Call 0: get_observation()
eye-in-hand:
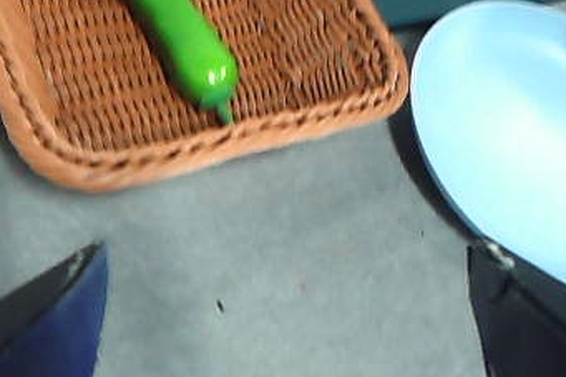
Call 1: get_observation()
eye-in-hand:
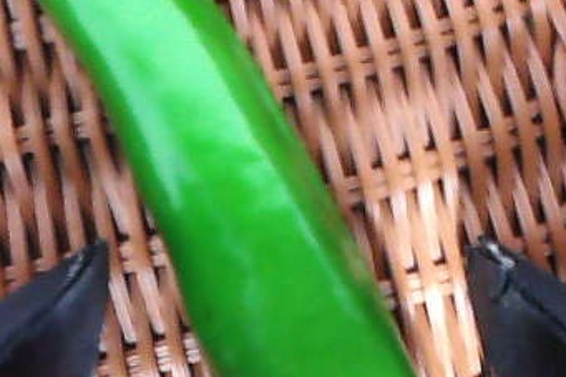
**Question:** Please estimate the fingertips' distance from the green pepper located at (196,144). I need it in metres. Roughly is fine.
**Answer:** about 0.03 metres

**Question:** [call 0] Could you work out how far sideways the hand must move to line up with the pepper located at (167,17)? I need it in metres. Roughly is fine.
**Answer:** 0.06 metres left

